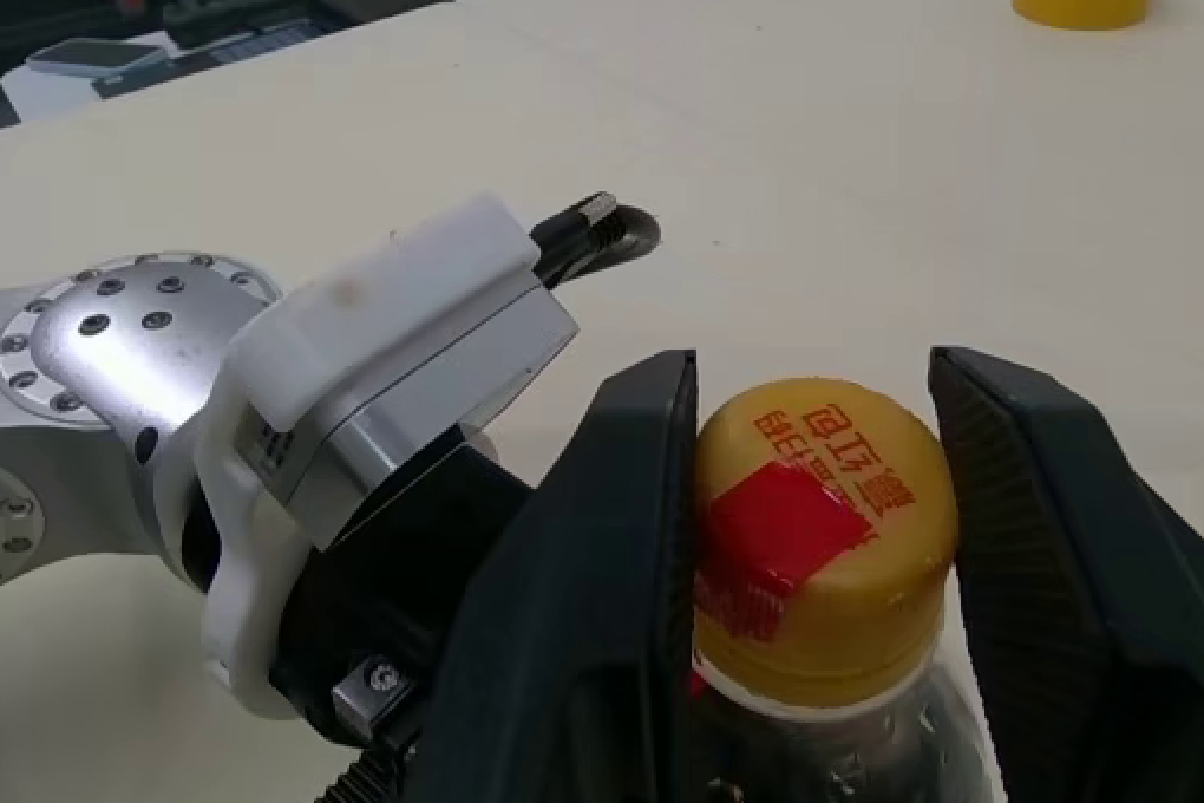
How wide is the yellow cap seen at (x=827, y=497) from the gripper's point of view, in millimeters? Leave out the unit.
23

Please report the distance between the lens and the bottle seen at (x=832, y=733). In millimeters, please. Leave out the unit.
93

